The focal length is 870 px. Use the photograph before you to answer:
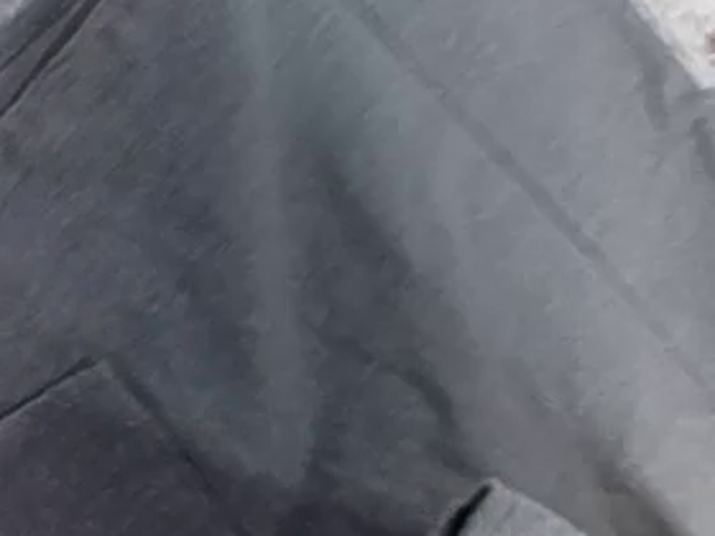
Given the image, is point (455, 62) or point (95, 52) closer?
point (95, 52)

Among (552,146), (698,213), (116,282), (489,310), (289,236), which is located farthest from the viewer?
(698,213)

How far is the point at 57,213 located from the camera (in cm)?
17.9

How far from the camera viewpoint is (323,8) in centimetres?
21.9

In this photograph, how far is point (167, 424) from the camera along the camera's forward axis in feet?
0.62

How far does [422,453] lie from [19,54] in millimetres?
138

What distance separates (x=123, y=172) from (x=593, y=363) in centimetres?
15.0

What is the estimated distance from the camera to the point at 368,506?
0.21 metres

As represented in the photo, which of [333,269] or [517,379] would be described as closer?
[333,269]

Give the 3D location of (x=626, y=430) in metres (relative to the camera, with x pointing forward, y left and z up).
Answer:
(0.261, -0.083, -0.052)

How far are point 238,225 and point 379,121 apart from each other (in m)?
0.05

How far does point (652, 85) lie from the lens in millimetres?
289

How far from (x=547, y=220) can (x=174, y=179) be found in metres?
0.12

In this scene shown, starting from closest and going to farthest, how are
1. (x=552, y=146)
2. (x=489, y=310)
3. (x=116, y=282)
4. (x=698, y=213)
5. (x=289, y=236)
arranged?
(x=116, y=282) → (x=289, y=236) → (x=489, y=310) → (x=552, y=146) → (x=698, y=213)

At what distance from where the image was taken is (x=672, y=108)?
0.29 m

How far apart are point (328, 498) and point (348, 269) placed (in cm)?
5.7

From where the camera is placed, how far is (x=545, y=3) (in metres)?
0.26

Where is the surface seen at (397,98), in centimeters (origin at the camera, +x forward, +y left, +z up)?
(22.9, -1.0, 4.5)

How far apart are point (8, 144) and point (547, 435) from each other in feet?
0.54

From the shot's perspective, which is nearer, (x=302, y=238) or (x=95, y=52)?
(x=95, y=52)

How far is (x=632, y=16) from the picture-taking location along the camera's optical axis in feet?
0.96

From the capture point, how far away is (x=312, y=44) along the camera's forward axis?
21.7 cm

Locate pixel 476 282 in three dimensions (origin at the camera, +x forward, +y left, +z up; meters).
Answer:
(0.236, -0.032, -0.004)
